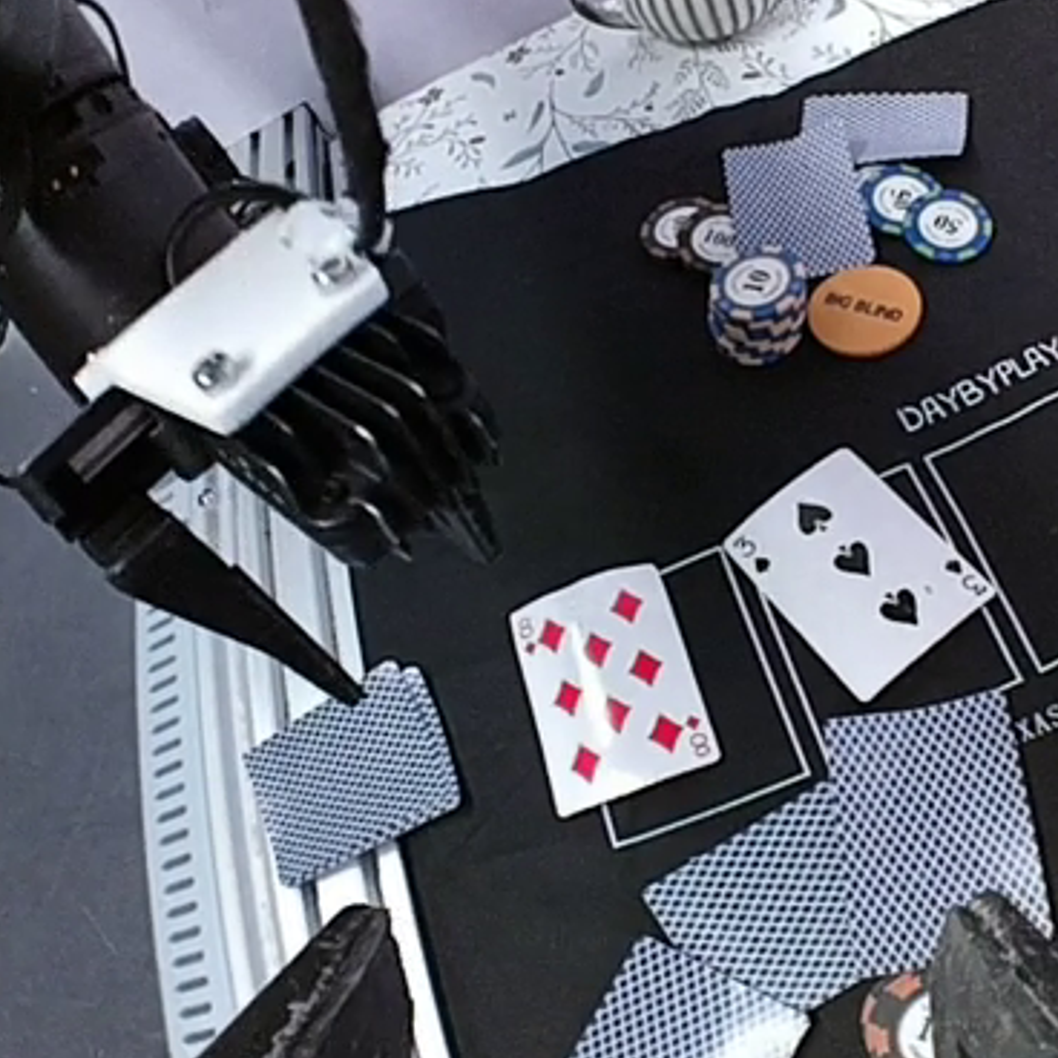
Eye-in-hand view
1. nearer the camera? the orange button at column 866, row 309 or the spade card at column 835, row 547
spade card
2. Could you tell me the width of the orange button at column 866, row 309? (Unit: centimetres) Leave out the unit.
4.9
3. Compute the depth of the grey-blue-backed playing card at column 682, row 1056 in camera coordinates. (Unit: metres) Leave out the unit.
0.265
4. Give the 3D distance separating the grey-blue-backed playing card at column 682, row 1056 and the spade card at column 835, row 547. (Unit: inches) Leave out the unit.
7.2
